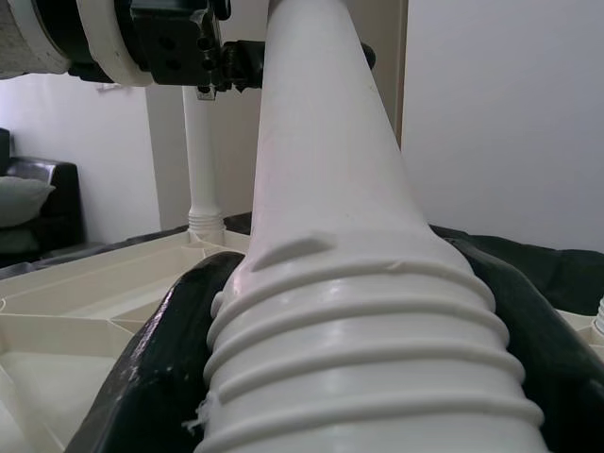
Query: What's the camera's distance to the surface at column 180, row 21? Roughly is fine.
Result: 12 centimetres
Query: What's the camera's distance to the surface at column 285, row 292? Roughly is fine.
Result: 6 centimetres
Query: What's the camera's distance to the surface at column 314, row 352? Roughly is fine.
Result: 5 centimetres
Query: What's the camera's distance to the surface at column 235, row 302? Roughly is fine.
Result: 6 centimetres
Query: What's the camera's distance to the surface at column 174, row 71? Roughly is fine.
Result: 14 centimetres
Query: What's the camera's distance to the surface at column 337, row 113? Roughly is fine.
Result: 8 centimetres
